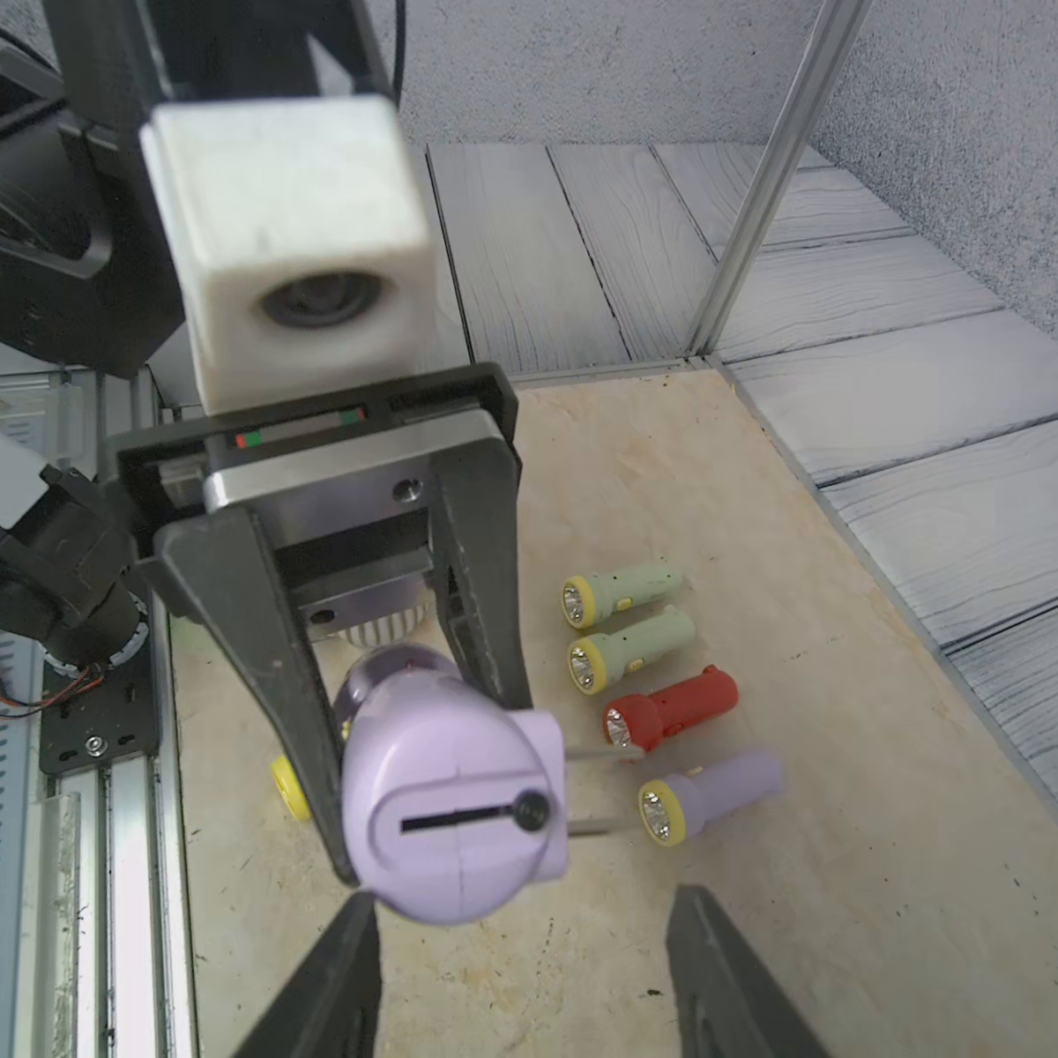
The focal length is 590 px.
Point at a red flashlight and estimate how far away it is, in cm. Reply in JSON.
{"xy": [645, 718], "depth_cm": 47.7}
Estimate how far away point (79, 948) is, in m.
0.362
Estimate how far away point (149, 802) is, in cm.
41.1
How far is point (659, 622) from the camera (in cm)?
53.1
